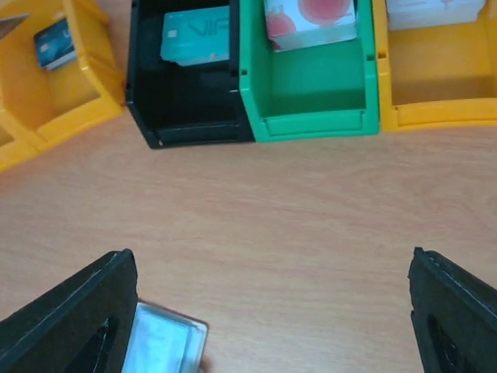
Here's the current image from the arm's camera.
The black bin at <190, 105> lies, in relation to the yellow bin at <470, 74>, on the left side of it in the image.
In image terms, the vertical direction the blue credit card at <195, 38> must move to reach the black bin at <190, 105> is down.
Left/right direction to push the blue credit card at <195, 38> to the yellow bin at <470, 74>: right.
